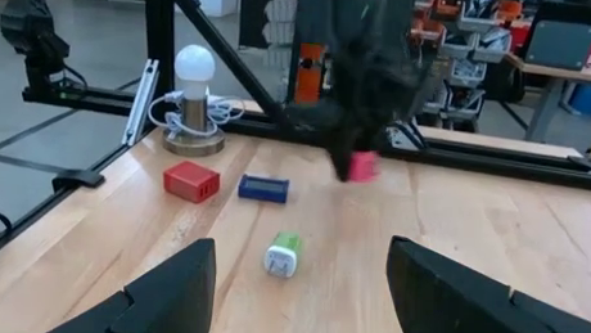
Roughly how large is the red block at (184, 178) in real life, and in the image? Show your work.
True span: about 6.8 cm
Edges: (166, 170), (216, 192)
Apparent span = sqrt((216 - 166)^2 + (192 - 170)^2) = 55 px
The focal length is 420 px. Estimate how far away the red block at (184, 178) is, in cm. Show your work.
Distance = focal length * true span / apparent span = 420 * 6.8 / 55 = 51.9 cm
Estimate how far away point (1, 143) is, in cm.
248.6
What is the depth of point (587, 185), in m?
0.620
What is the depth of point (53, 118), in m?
2.911
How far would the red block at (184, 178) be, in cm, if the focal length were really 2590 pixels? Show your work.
Distance = focal length * true span / apparent span = 2590 * 6.8 / 55 = 320.2 cm
